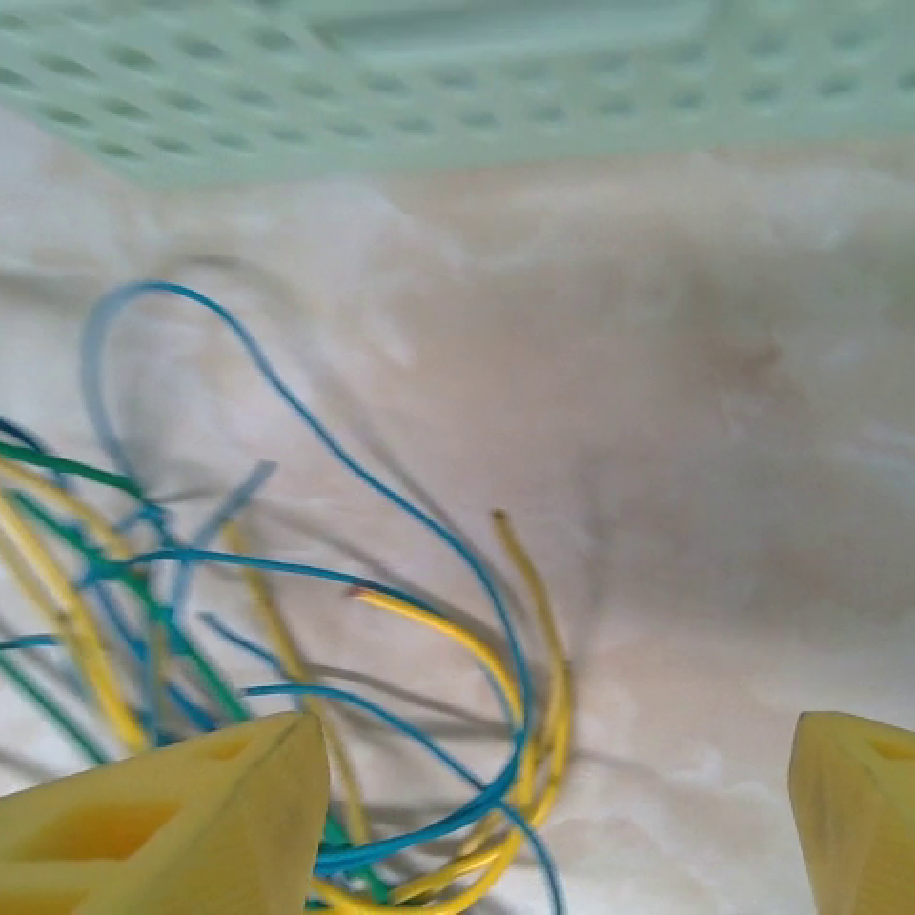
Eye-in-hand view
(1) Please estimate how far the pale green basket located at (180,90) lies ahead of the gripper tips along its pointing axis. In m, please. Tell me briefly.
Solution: 0.101 metres along the approach axis.
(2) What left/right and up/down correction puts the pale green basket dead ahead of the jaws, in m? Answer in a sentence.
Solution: Jog 0.077 metres to the left and 0.075 metres up.
